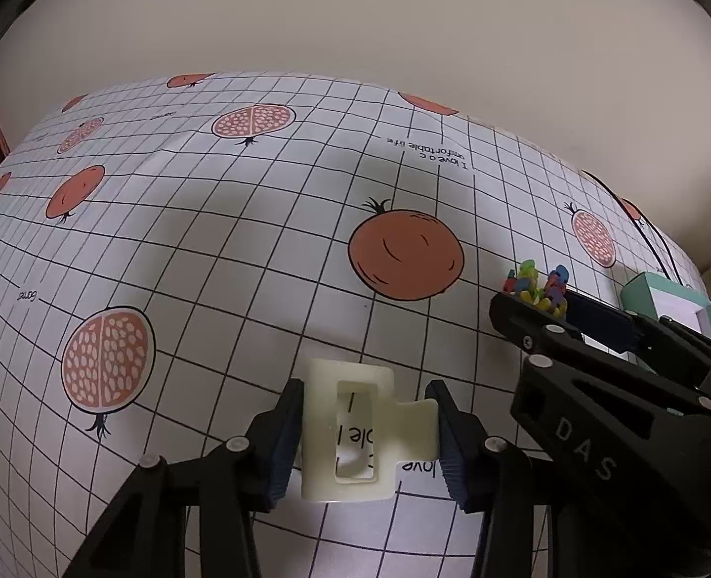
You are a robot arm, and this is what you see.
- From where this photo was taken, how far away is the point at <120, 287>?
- 13.3 cm
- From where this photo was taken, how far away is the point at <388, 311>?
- 14.7 cm
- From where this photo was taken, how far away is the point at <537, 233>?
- 19.5 cm
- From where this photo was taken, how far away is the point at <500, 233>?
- 18.8 cm
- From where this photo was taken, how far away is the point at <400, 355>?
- 13.7 cm
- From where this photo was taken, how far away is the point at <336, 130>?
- 21.9 cm
